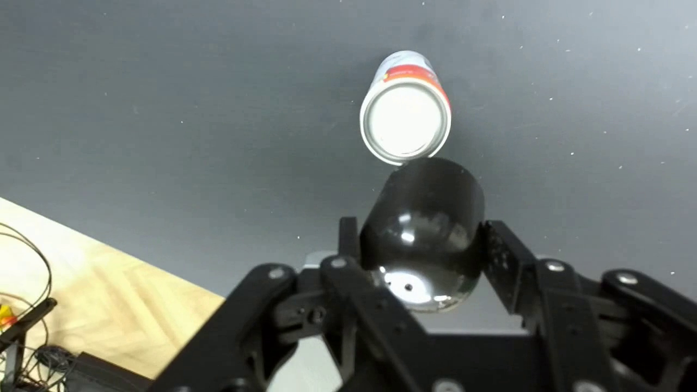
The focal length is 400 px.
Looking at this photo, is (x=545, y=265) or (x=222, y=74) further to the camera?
(x=222, y=74)

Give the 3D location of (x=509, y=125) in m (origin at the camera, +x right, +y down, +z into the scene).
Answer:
(0.146, -0.066, 0.366)

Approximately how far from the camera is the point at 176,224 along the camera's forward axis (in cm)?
46.0

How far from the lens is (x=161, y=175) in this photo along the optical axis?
43.4 cm

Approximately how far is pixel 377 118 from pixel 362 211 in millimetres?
206

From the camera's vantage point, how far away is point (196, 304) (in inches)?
62.96

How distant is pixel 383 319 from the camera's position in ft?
0.296

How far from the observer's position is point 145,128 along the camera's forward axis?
1.347 feet

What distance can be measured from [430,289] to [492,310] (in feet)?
1.152

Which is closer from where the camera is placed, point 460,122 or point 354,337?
point 354,337

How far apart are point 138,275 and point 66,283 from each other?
33.9 cm

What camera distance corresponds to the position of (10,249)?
1.591 meters

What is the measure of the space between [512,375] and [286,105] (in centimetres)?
33.8

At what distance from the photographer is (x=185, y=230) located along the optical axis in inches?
18.18

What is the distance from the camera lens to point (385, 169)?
0.399 m

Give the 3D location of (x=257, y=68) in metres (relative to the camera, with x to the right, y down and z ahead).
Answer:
(-0.086, -0.120, 0.370)

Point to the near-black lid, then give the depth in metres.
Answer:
(427, 188), 0.161 metres

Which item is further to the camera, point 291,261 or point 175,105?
point 291,261
